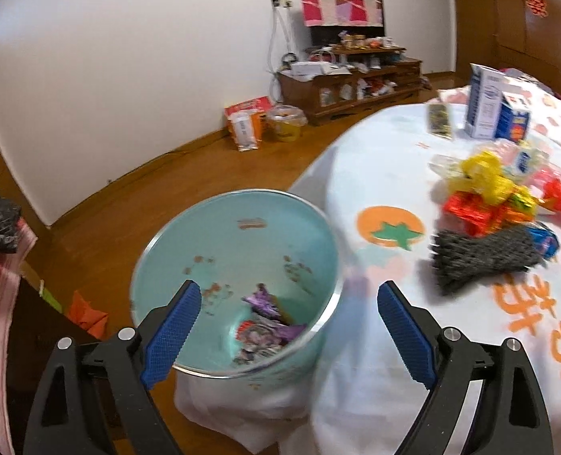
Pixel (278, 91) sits 1.881 m from the camera.
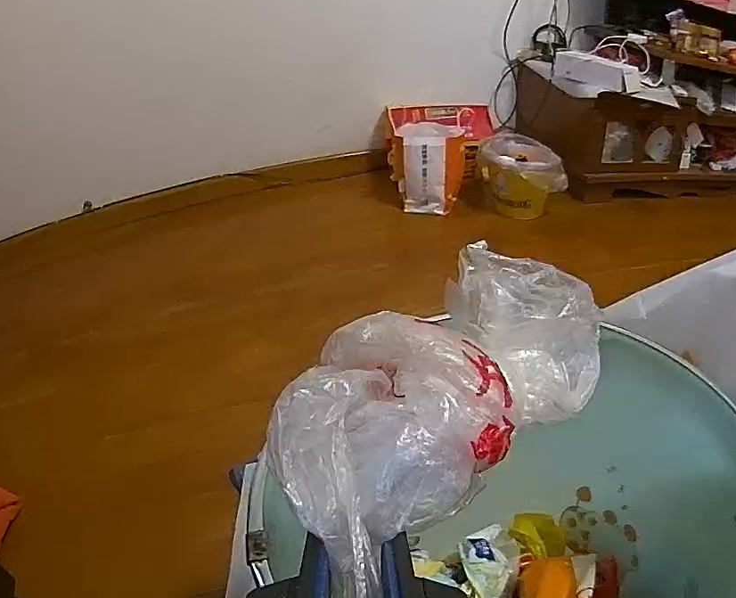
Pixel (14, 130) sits 1.546 m from the camera.
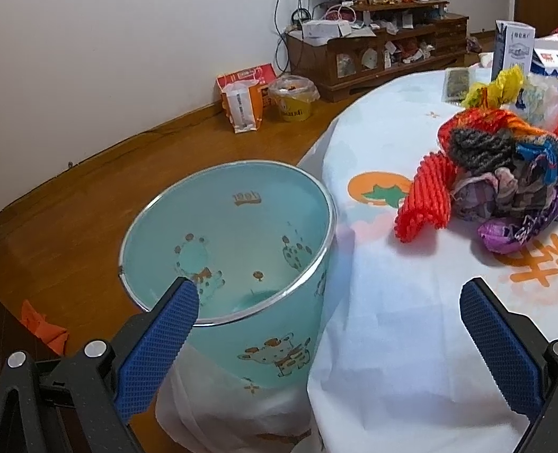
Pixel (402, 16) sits 1.783 m from the camera.
